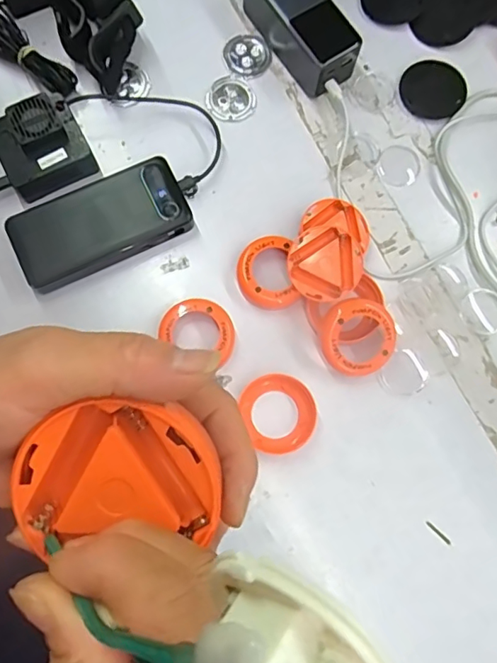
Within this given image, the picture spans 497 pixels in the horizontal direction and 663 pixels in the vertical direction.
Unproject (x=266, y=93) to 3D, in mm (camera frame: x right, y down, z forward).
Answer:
(18, -240, 528)

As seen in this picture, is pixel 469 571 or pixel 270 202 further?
pixel 270 202

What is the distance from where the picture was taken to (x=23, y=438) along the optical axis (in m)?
0.166

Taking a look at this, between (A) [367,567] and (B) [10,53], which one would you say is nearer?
(A) [367,567]

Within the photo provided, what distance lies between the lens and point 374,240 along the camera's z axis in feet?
1.631

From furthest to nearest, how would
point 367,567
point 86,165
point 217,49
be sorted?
point 217,49 > point 86,165 > point 367,567

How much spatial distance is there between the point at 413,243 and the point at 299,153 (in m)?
0.142

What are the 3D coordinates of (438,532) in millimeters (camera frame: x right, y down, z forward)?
(162, 171, 444)

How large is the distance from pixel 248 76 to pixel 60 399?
47.0 centimetres

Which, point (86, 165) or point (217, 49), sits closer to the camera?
point (86, 165)

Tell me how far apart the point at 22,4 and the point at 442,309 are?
51.3 centimetres

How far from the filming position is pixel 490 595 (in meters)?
0.435

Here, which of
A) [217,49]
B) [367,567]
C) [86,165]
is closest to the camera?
[367,567]

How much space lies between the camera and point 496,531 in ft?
1.463

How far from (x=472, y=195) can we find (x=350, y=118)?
14.1 cm

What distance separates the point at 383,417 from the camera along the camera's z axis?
46.6cm

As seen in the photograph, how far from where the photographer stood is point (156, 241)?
1.576 feet

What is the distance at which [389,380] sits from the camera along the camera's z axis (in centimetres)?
47.0

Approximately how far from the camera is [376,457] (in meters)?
0.458

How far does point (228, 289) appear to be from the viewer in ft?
1.567

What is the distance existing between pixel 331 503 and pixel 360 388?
0.337ft

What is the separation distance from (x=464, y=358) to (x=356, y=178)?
0.200 meters

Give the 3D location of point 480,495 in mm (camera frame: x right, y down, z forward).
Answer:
(201, 142, 453)
